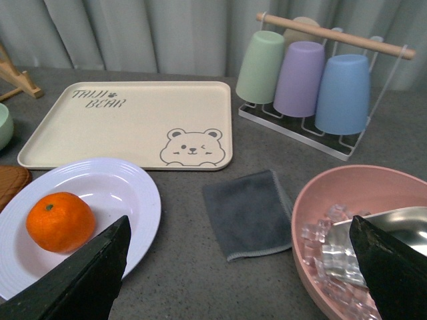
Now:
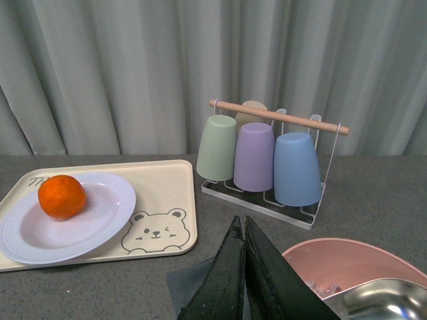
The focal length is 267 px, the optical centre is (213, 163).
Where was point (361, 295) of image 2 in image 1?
[391, 220]
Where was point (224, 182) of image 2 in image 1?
[262, 106]
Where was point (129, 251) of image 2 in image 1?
[167, 163]
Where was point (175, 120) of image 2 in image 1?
[215, 37]
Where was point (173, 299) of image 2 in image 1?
[207, 207]
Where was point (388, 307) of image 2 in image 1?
[419, 232]
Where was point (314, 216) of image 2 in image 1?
[353, 148]
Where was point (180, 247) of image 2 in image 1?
[215, 164]
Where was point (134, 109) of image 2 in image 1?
[173, 22]
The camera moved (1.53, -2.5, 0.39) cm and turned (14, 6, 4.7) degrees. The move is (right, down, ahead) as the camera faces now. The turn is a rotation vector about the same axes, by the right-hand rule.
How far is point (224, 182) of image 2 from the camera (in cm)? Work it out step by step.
Same point in image 1: (262, 106)
Lens distortion: small
Without the rotation = (262, 106) rotated by (-14, -6, -4.7) degrees = (231, 170)
Shift in y = 170 - 182 = -12 px
Pixels from centre = 170 - 163 = 7 px
Depth = (focal length * move down - pixels from centre * move ahead) / shift = (267 * (-2.5) - 7 * 0.39) / (-12) = (-667.5 - 2.73) / (-12) = -670.23 / (-12) = 55.9 cm
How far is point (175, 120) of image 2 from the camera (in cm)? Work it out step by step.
Same point in image 1: (215, 37)
Lens distortion: small
Without the rotation = (215, 37) rotated by (-14, -6, -4.7) degrees = (181, 111)
Shift in y = 111 - 120 = -9 px, too small to triangulate
Depth by eye ~ 64.6 cm
